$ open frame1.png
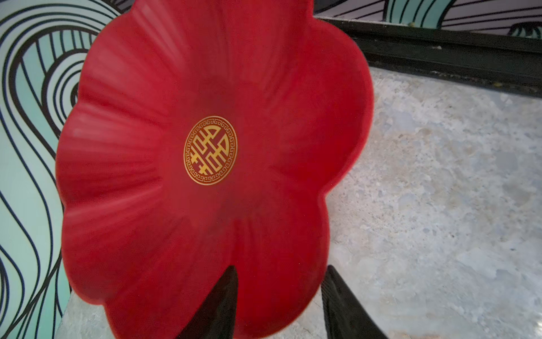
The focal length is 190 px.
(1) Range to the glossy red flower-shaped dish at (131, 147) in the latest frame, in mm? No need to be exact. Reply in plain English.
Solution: Roughly 191 mm.
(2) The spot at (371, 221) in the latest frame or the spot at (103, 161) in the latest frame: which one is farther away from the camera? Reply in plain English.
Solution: The spot at (103, 161) in the latest frame, it's more distant.
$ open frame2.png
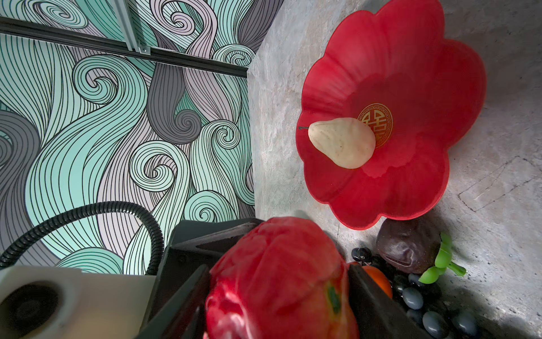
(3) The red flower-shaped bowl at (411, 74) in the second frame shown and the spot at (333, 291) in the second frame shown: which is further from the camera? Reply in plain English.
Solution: That's the red flower-shaped bowl at (411, 74) in the second frame shown.
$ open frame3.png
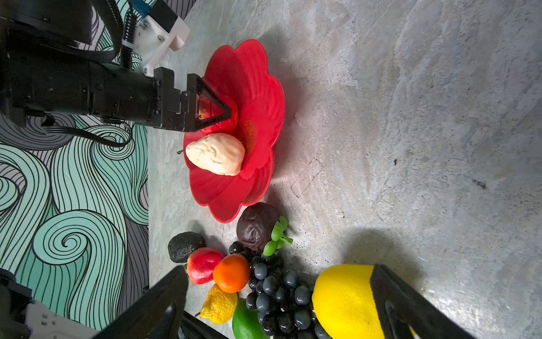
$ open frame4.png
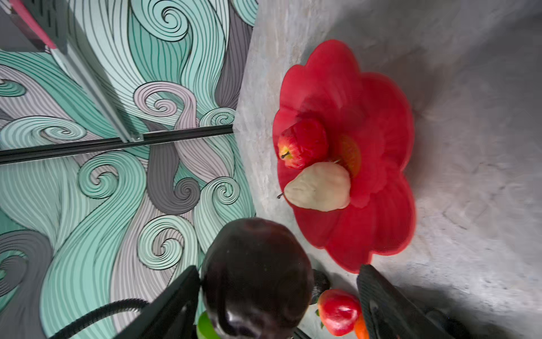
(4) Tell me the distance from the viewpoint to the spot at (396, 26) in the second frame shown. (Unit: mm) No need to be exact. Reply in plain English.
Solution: That's 206 mm.
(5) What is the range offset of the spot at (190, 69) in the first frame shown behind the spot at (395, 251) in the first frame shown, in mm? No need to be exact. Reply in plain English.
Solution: 68 mm more distance.
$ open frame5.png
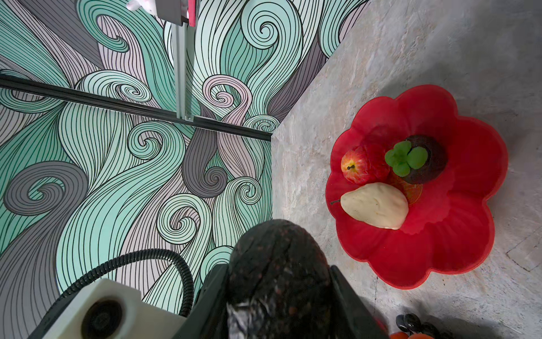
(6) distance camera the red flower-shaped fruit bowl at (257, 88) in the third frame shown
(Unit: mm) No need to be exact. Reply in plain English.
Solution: 304 mm, roughly.
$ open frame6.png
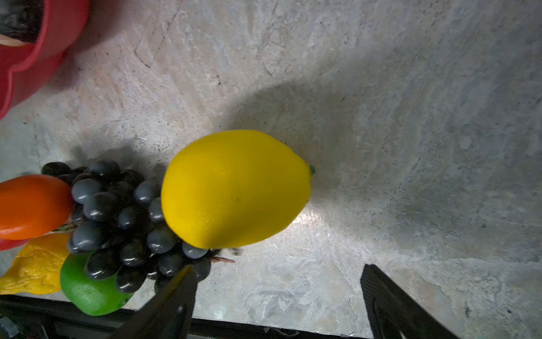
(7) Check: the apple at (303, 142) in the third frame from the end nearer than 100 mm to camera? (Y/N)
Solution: N
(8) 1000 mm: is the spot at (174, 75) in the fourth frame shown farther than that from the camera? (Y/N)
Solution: N
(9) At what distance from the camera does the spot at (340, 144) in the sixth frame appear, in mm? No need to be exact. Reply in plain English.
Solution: About 124 mm from the camera.
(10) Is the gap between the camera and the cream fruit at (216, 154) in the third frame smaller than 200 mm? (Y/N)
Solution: N
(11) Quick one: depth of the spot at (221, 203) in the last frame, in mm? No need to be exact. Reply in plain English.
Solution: It's about 84 mm away.
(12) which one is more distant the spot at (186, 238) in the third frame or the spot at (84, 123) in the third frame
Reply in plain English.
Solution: The farther one is the spot at (84, 123) in the third frame.
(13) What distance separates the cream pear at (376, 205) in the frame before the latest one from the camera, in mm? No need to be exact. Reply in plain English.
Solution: It's 270 mm away.
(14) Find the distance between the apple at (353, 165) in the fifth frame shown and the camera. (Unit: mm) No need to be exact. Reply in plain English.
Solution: It's roughly 310 mm from the lens.
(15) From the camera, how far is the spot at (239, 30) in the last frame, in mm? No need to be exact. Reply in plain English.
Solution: The spot at (239, 30) in the last frame sits about 128 mm away.
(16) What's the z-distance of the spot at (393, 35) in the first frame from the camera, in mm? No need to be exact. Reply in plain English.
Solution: Looks like 177 mm.
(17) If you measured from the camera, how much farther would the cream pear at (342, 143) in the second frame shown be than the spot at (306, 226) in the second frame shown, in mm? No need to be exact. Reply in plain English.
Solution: The cream pear at (342, 143) in the second frame shown is farther by 162 mm.
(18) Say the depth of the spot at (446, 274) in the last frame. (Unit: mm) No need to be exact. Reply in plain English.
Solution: Looks like 120 mm.
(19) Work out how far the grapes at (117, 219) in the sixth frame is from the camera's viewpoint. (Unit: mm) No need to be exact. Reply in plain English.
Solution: 137 mm from the camera.
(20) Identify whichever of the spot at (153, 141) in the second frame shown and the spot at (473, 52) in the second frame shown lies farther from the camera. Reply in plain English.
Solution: The spot at (153, 141) in the second frame shown is further away.
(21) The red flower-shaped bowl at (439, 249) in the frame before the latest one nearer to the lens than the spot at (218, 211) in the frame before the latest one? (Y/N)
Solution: Y
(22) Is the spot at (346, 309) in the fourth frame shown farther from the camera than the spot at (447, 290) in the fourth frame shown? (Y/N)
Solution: N
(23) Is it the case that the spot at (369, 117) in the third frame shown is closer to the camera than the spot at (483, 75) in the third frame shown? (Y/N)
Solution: N
